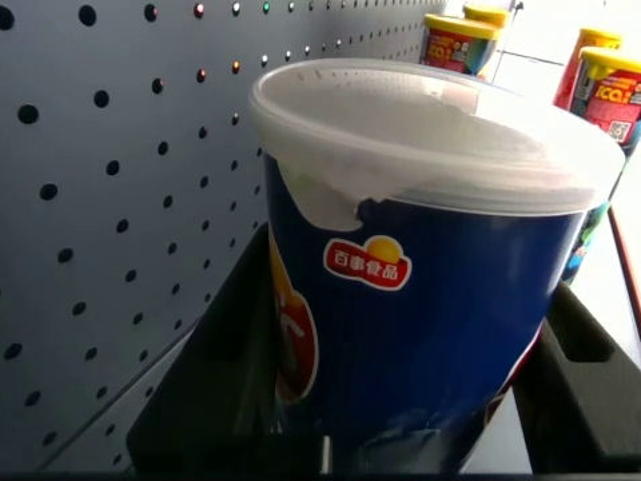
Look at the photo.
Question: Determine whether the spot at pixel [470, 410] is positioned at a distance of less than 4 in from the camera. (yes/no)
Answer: yes

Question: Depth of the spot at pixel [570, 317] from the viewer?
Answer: 2.9 in

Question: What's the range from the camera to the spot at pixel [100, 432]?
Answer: 8.5 in

